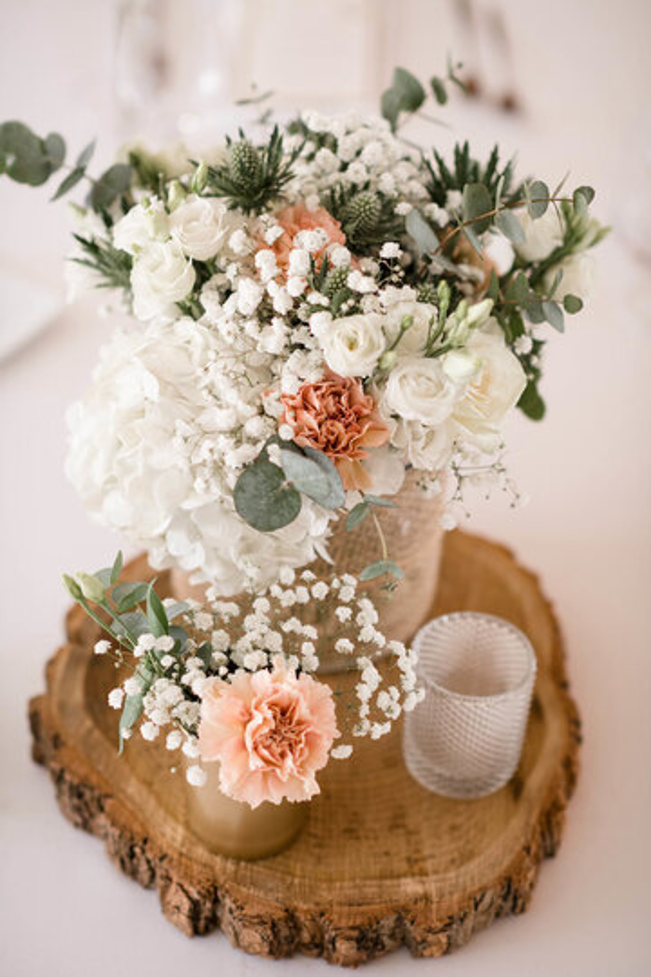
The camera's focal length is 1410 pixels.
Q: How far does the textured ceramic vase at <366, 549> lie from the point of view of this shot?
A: 76 cm
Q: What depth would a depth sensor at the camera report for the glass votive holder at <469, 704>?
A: 73 cm
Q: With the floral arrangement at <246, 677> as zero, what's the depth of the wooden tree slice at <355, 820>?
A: 12 cm
